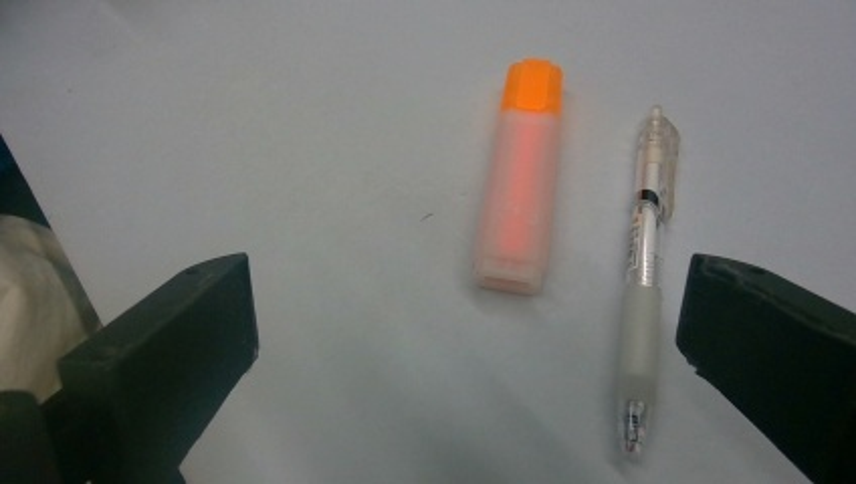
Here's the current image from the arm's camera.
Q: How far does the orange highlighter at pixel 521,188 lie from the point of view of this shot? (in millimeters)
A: Maybe 164 mm.
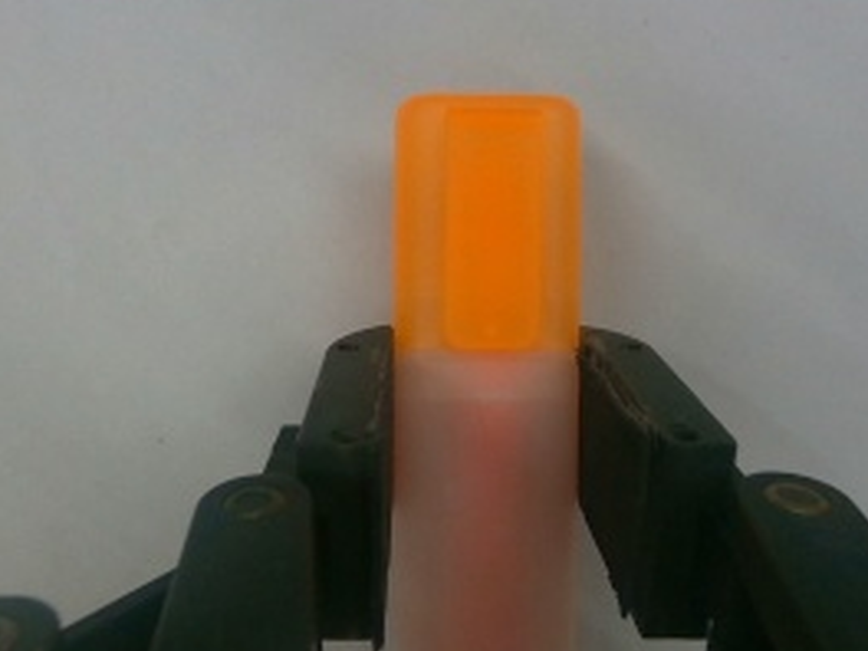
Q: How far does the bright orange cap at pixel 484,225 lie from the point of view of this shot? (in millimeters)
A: Maybe 85 mm.
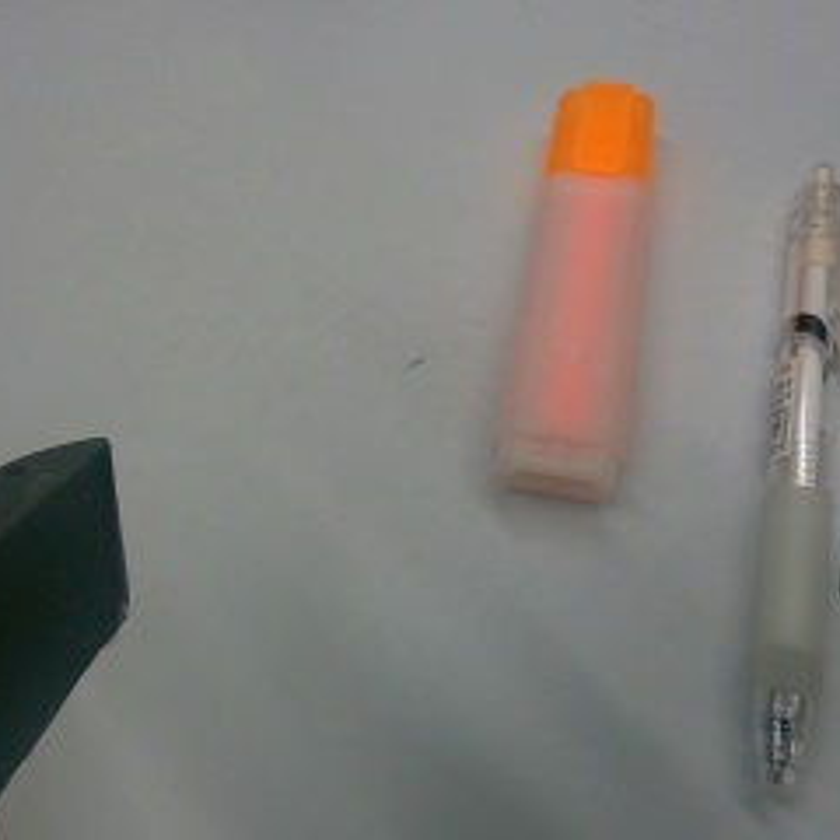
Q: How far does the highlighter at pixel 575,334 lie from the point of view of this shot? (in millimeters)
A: Maybe 156 mm.
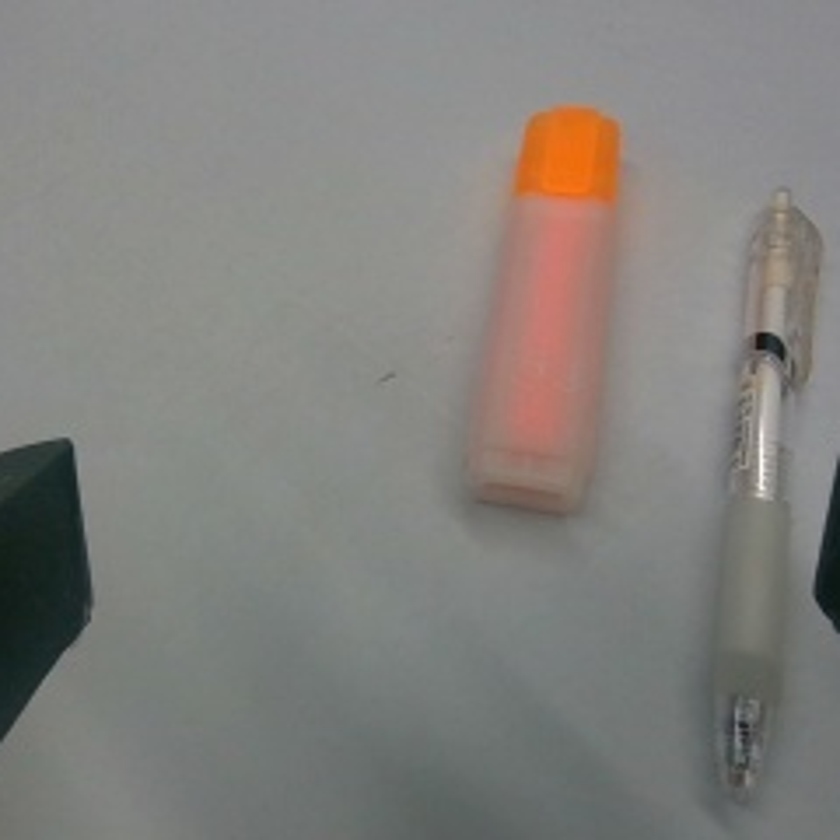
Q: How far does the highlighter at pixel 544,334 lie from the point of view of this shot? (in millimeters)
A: Maybe 164 mm.
